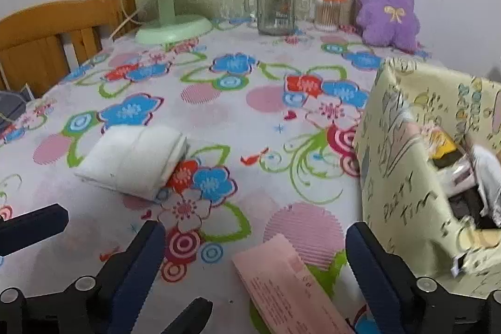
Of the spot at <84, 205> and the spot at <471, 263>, the spot at <84, 205> is lower.
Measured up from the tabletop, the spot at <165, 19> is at 37 mm.
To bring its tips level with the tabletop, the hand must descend 61 mm.
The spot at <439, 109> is 69 mm above the tabletop.
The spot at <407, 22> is 59 mm above the tabletop.
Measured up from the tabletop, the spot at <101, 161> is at 21 mm.
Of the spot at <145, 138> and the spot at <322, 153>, the spot at <322, 153> is lower.
